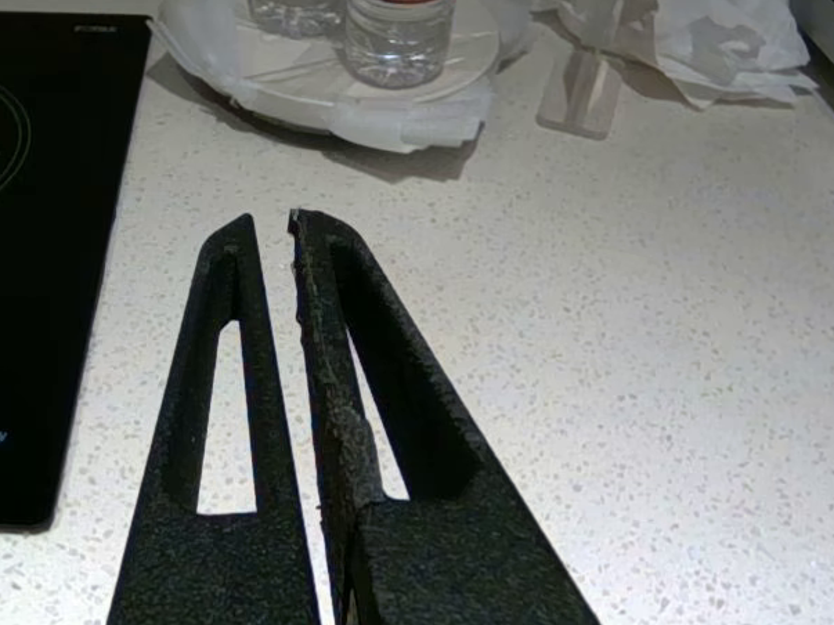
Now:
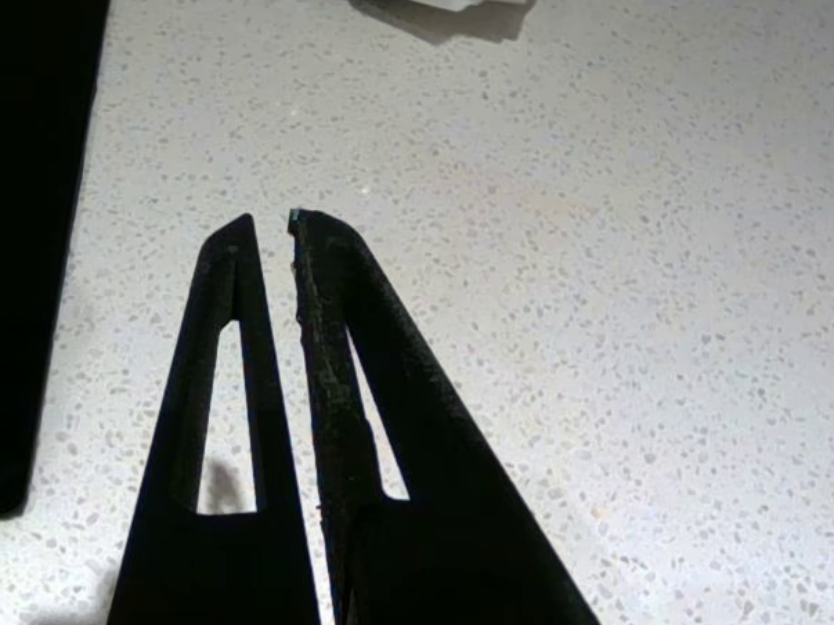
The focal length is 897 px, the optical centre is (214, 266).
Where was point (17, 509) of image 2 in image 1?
[44, 524]
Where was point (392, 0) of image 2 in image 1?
[355, 149]
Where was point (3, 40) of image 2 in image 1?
[41, 179]
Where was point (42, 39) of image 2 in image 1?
[72, 178]
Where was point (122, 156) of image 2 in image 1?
[136, 263]
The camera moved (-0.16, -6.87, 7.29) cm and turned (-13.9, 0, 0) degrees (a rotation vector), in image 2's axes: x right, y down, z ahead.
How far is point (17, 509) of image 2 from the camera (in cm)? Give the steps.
Same point in image 1: (44, 524)
Lens distortion: small
Corrected for the turn = (44, 524) rotated by (13.9, 0, 0) degrees = (51, 300)
Disparity in y = 300 - 509 = -209 px
Pixels from centre = 300 - 266 = 34 px
Depth = (focal length · move down - pixels from centre · move ahead) / disparity = (897 · (-6.87) - 34 · 7.29) / (-209) = (-6162.39 - 247.86) / (-209) = -6410.25 / (-209) = 30.7 cm
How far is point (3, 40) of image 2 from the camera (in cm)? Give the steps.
Same point in image 1: (41, 179)
Lens distortion: small
Corrected for the turn = (41, 179) rotated by (13.9, 0, 0) degrees = (31, -51)
Disparity in y = -51 - 40 = -91 px
Pixels from centre = -51 - 266 = -317 px
Depth = (focal length · move down - pixels from centre · move ahead) / disparity = (897 · (-6.87) - (-317) · 7.29) / (-91) = (-6162.39 - (-2310.93)) / (-91) = -3851.46 / (-91) = 42.3 cm
